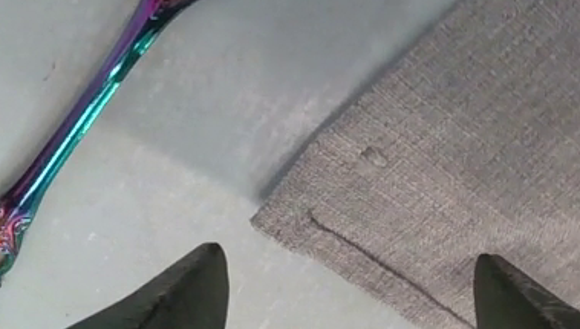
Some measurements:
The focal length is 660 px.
Tell me the distance from the viewpoint to the surface at 175,83. (in metres) Format: JSON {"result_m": 0.153}
Give the 3D distance separating the surface at 372,283 and the fork at 72,115. (in metres) Format: JSON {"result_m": 0.090}
At what distance from the camera does the fork at 72,115 appear (metres)? Format: JSON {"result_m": 0.156}
Can you tell me which is farther away, the surface at 392,16 or the surface at 372,283? Format: JSON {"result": "surface at 372,283"}
How much distance lies between the surface at 418,17 and the surface at 392,16, point to point (metres)? Format: JSON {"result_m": 0.006}
